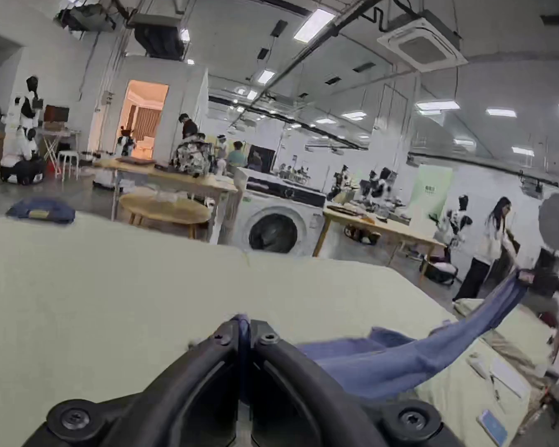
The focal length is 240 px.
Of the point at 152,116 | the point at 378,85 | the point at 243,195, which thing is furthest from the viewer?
the point at 378,85

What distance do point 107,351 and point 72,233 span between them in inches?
20.61

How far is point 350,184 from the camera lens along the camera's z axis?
7021 mm

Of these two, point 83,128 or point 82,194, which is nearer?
point 82,194

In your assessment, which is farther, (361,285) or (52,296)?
(361,285)

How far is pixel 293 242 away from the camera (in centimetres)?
172.6

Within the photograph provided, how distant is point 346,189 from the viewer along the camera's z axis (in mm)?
6886

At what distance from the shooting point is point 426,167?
510.6 cm

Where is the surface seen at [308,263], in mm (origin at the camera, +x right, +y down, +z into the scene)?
(138, 188, 1111)

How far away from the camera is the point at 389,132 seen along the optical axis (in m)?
6.396

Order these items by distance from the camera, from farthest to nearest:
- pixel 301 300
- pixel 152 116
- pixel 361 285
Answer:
pixel 152 116, pixel 361 285, pixel 301 300

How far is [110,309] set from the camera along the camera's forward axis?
40.4 cm

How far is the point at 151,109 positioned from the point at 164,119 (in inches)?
23.03

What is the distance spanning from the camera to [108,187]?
296.4 centimetres

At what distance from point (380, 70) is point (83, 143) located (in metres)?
9.195

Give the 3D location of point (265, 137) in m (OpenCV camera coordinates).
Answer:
(-0.433, -3.018, 7.876)

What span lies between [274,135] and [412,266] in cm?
613.4

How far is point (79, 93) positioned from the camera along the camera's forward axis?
3594 mm

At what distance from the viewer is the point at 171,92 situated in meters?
5.025

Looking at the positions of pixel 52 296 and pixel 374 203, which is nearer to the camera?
pixel 52 296

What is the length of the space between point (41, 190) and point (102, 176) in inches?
39.53

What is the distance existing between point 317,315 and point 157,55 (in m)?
6.726

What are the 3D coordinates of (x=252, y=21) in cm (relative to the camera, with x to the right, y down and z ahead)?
(-55.5, -617.8, 545.6)
